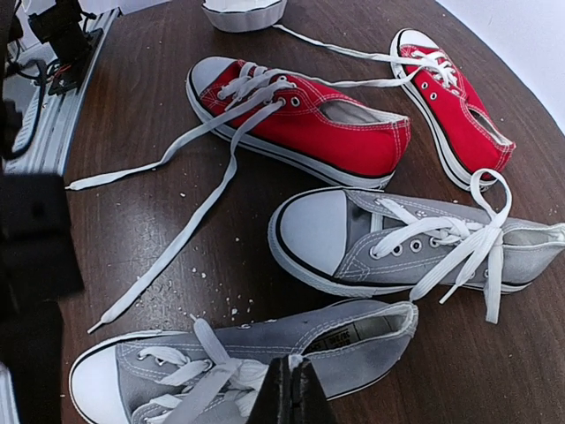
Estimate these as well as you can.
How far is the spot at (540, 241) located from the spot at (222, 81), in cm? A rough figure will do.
33 cm
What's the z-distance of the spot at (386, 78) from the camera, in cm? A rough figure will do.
35 cm
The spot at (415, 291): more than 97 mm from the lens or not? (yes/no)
yes
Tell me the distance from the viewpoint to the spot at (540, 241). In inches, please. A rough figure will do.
7 in
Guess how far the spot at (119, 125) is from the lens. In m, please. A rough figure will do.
0.32 m
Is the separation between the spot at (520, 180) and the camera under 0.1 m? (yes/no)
no
